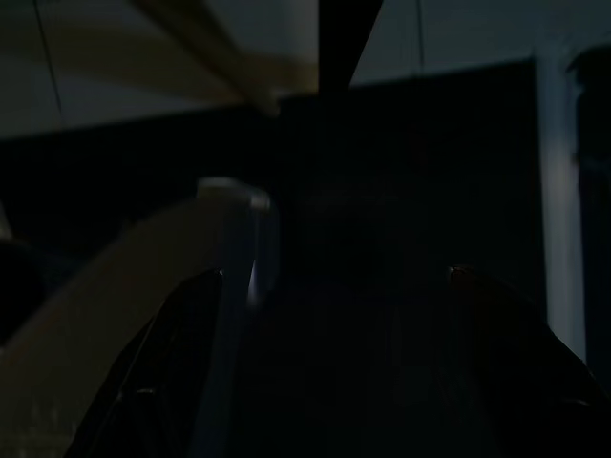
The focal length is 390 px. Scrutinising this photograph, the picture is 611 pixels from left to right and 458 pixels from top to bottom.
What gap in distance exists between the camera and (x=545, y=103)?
583 millimetres

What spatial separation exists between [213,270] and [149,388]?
0.148 feet

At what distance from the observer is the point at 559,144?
0.591 m

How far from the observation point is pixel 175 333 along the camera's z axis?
0.080m

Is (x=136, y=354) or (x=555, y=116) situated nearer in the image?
(x=136, y=354)

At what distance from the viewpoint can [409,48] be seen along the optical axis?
1.858ft

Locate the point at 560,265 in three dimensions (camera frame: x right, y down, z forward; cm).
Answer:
(40.6, 6.7, 61.4)

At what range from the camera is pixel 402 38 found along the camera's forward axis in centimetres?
56.3

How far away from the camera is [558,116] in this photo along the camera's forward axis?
0.584m

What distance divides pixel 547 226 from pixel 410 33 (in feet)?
1.199

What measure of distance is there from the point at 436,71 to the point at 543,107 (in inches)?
6.80

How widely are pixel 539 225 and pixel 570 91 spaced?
0.205 m

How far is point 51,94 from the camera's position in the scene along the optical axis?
1.964 feet

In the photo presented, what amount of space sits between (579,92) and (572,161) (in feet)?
0.335

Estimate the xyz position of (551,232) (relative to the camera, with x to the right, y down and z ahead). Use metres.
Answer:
(0.387, 0.014, 0.608)

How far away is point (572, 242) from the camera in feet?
2.000

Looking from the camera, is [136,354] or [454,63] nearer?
[136,354]

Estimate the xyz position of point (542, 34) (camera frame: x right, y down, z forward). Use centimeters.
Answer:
(34.3, -27.4, 56.0)

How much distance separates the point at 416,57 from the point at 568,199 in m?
0.324

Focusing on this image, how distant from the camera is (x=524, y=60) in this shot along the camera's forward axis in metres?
0.571
